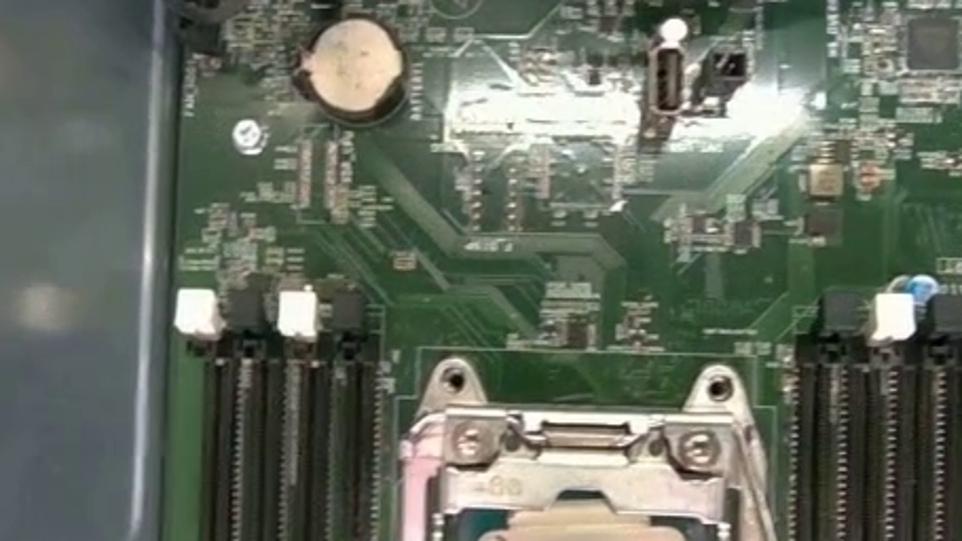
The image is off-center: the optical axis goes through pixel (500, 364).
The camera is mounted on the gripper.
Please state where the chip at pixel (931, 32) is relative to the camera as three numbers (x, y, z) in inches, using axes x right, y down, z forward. (3.6, -2.8, 6.9)
